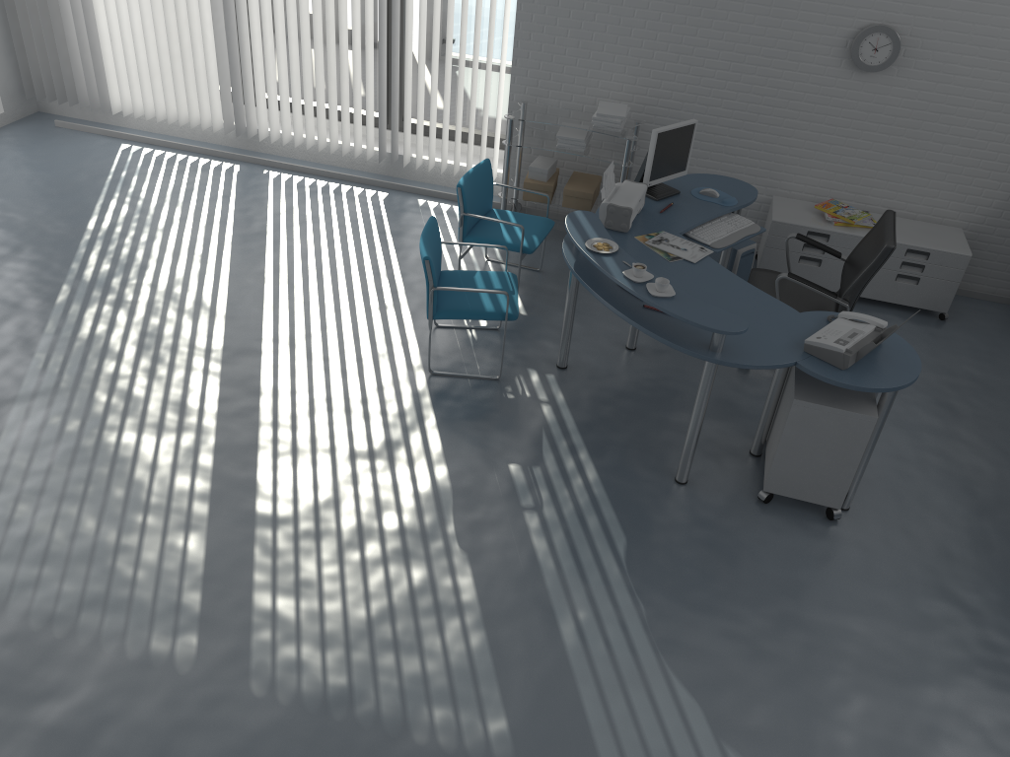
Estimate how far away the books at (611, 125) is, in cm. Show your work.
Edges: (591, 124), (626, 124)
Physical span ≈ 23.1 cm
Span in the image = 626 − 591 = 35 px
Focal length ≈ 870 px
Distance from the camera = focal length × physical span ÷ span in the image = 870 × 23.1 ÷ 35 = 574.2 cm
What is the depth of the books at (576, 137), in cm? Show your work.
Edges: (555, 137), (590, 137)
Physical span ≈ 23.6 cm
Span in the image = 590 − 555 = 35 px
Distance from the camera = focal length × physical span ÷ span in the image = 870 × 23.6 ÷ 35 = 586.6 cm
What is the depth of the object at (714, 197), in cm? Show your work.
Edges: (691, 190), (737, 202)
Physical span ≈ 27.8 cm
Span in the image = √((737 − 691)² + (202 − 190)²) = 48 px
Distance from the camera = focal length × physical span ÷ span in the image = 870 × 27.8 ÷ 48 = 503.9 cm
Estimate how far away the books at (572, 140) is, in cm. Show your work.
Edges: (556, 139), (590, 139)
Physical span ≈ 22.9 cm
Span in the image = 590 − 556 = 34 px
Distance from the camera = focal length × physical span ÷ span in the image = 870 × 22.9 ÷ 34 = 586.0 cm
